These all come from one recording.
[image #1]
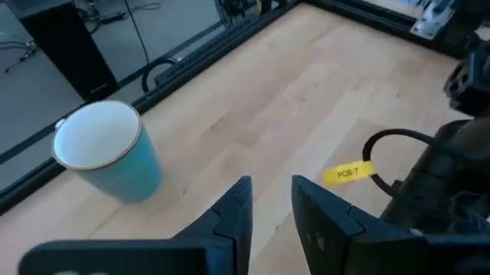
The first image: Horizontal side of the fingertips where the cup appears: left
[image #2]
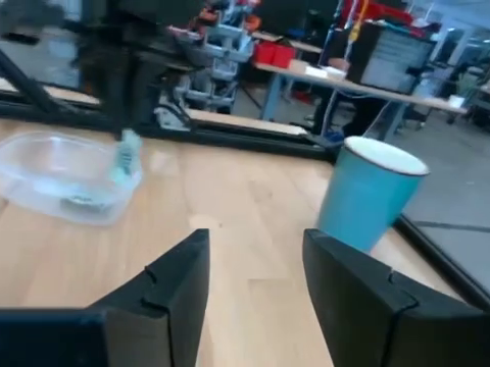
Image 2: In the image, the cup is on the right.
